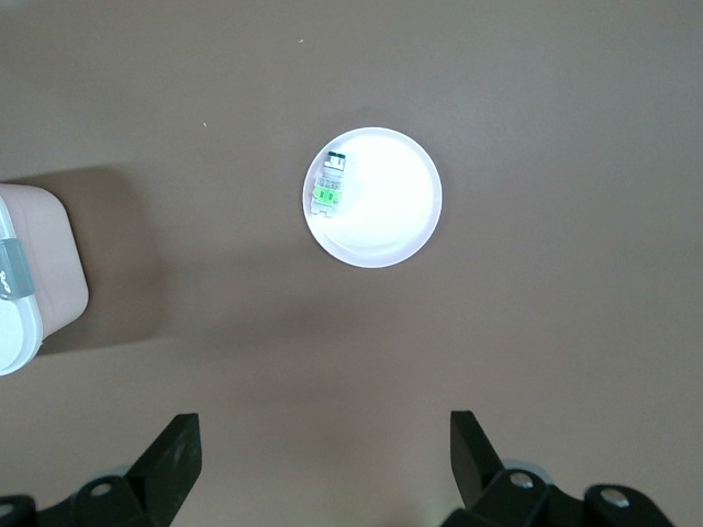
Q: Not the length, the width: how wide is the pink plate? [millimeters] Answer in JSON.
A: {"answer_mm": 185}
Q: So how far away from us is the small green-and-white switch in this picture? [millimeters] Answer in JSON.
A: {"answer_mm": 549}
